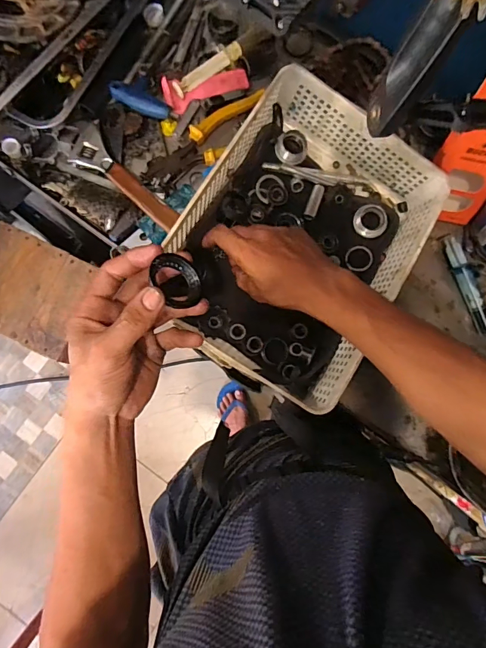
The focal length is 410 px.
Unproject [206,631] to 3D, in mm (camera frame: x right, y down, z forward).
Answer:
(-22, 190, 252)

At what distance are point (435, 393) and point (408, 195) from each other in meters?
0.300

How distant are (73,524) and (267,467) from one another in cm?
19.2

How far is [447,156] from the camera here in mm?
483

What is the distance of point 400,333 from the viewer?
37.6cm

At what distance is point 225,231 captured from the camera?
17.25 inches

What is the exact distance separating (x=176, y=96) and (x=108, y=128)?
103 millimetres

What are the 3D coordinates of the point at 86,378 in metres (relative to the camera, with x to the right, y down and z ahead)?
(-0.121, 0.042, 0.315)

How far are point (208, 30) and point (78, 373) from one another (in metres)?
0.542

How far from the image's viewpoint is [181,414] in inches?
53.75

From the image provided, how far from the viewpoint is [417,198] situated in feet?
1.772

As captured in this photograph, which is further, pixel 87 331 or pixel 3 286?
pixel 3 286

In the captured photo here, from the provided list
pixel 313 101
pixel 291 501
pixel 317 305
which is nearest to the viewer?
pixel 291 501

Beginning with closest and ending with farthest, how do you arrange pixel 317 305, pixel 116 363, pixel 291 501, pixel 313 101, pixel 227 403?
pixel 116 363 → pixel 291 501 → pixel 317 305 → pixel 313 101 → pixel 227 403

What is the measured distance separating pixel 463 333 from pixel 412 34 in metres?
0.400

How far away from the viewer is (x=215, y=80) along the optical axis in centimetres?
55.8

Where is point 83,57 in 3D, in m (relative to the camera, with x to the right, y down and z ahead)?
(-0.215, -0.358, 0.549)

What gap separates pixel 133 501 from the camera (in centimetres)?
36.6

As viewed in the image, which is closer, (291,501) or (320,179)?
(291,501)

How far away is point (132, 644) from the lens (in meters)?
0.349

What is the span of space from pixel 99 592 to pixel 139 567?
0.132 feet

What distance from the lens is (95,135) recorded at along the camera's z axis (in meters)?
0.551

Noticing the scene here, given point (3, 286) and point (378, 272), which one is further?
point (3, 286)
